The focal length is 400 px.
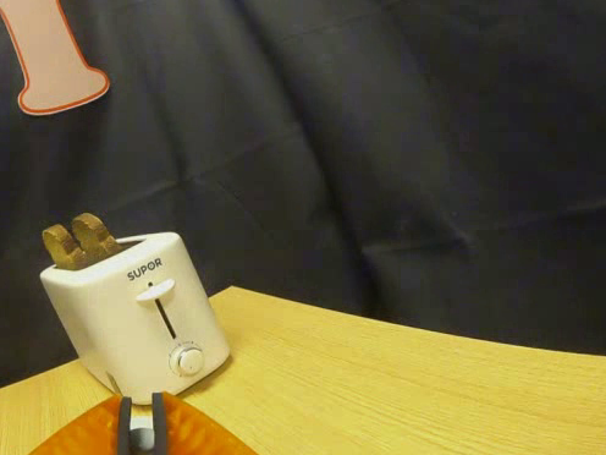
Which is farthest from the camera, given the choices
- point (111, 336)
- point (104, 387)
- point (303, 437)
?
point (104, 387)

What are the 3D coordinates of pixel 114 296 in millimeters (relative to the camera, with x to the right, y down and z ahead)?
(-143, 62, 273)

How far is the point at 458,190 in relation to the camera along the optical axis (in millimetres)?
493

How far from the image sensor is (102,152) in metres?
0.536

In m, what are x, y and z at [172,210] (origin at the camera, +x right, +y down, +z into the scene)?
(-0.206, -0.030, 0.599)

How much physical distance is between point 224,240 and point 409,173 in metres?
0.311

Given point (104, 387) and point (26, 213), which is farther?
point (26, 213)

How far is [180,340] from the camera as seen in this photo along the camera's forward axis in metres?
0.307

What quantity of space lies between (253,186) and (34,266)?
1.174 ft

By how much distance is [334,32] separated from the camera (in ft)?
1.687

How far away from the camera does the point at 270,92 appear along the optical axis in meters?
0.581

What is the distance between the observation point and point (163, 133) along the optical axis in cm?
59.6

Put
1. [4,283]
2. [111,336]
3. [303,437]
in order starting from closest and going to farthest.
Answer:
[303,437], [111,336], [4,283]

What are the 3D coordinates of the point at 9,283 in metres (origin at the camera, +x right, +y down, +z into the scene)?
(-0.400, 0.093, 0.427)

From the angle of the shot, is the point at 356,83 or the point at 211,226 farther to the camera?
the point at 211,226

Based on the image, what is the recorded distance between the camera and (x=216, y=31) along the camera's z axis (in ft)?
1.891

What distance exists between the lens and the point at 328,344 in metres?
0.342

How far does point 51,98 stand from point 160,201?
0.852 ft

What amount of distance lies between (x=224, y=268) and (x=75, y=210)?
0.259 m

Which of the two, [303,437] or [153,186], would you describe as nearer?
[303,437]

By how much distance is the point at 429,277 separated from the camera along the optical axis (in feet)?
1.743

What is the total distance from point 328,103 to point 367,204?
6.66 inches

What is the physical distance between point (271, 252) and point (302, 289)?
3.17 inches
